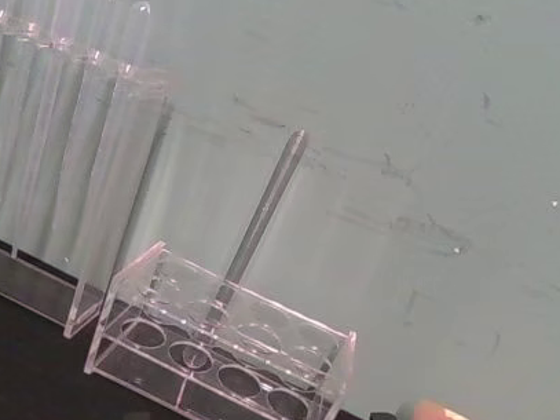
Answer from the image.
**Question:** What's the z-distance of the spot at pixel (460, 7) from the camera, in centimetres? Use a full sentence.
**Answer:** The z-distance from the camera to the spot at pixel (460, 7) is 33.1 centimetres.

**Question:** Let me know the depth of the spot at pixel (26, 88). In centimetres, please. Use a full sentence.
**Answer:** The z-distance from the camera to the spot at pixel (26, 88) is 39.4 centimetres.

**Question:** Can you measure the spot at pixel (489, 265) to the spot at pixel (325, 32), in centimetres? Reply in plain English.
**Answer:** Straight-line distance, the spot at pixel (489, 265) to the spot at pixel (325, 32): 18.2 centimetres.

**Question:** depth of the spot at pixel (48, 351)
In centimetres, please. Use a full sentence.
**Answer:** The spot at pixel (48, 351) sits 33.4 centimetres from the camera.

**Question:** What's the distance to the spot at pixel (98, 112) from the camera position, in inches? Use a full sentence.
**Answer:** Along the camera's viewing axis, the spot at pixel (98, 112) is 15.3 inches out.

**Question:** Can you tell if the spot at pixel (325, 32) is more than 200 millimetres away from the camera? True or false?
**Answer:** True.

